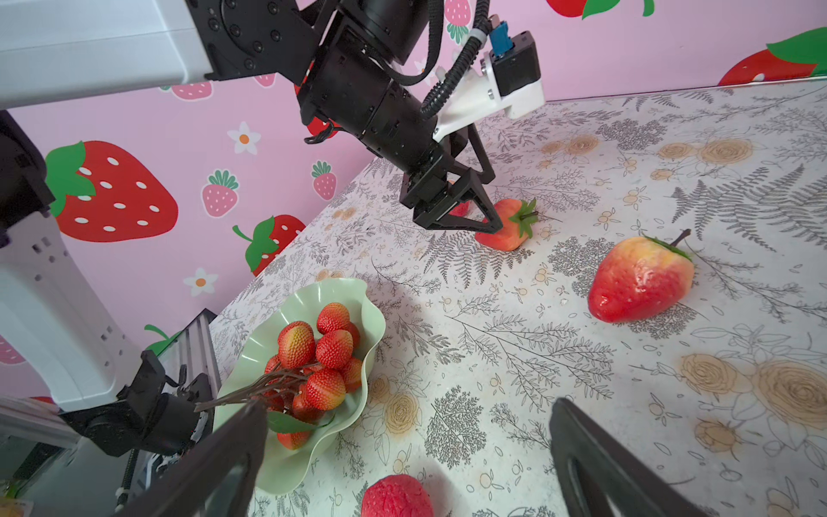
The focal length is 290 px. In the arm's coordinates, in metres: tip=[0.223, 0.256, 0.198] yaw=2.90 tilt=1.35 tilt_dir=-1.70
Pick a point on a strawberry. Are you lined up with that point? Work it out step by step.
Strawberry: at (644, 275)
Spot straight below the gripper: below the picture
Error right in the picture: about 0.140 m
Error up in the picture: about 0.119 m
Picture right, in the arm's axes = (cos(yaw), sin(yaw)) = (cos(2.90), sin(2.90)) = (-0.971, 0.239)
Picture up, in the arm's axes = (-sin(yaw), cos(yaw)) = (-0.239, -0.971)
Move = error right * picture right + error up * picture up = 0.140 * (-0.971, 0.239) + 0.119 * (-0.239, -0.971) = (-0.164, -0.082) m
Goal = tip + move = (0.223, 0.256) + (-0.164, -0.082) = (0.059, 0.174) m
Length of the move = sqrt((-0.164)^2 + (-0.082)^2) = 0.183 m
Lined up (within 0.02 m)? 0.183 >= 0.02, so no
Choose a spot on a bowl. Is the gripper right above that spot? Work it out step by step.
Bowl: at (285, 465)
Spot straight below the gripper: below the picture
Error right in the picture: about -0.207 m
Error up in the picture: about 0.047 m
Picture right, in the arm's axes = (cos(yaw), sin(yaw)) = (cos(2.90), sin(2.90)) = (-0.971, 0.239)
Picture up, in the arm's axes = (-sin(yaw), cos(yaw)) = (-0.239, -0.971)
Move = error right * picture right + error up * picture up = -0.207 * (-0.971, 0.239) + 0.047 * (-0.239, -0.971) = (0.190, -0.095) m
Goal = tip + move = (0.223, 0.256) + (0.190, -0.095) = (0.413, 0.161) m
Length of the move = sqrt(0.190^2 + (-0.095)^2) = 0.212 m
Lined up (within 0.02 m)? 0.212 >= 0.02, so no
